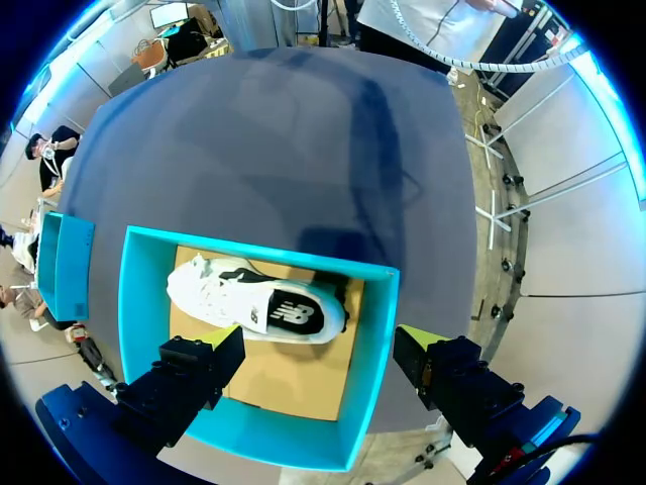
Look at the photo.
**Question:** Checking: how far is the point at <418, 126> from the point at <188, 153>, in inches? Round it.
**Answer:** 21 inches.

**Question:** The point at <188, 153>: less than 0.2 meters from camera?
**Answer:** No.

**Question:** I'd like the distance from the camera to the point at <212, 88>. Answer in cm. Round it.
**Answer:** 42 centimeters.

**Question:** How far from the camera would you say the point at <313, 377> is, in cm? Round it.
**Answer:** 32 centimeters.

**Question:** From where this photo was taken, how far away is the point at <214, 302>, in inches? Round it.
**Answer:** 10 inches.

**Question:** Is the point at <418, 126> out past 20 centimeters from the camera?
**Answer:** Yes.

